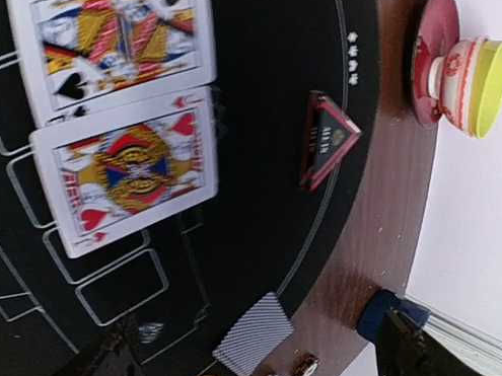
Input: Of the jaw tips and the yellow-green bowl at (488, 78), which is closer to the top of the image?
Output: The yellow-green bowl at (488, 78)
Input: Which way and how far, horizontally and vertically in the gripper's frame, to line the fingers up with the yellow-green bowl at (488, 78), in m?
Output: 0.216 metres right, 0.043 metres up
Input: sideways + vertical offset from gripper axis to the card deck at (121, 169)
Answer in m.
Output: 0.062 metres left, 0.022 metres up
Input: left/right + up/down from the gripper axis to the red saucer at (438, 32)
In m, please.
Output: 0.204 metres right, 0.076 metres up
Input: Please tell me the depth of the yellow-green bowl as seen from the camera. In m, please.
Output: About 0.271 metres
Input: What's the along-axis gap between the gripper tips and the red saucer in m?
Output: About 0.304 metres
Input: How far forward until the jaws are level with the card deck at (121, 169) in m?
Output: About 0.066 metres
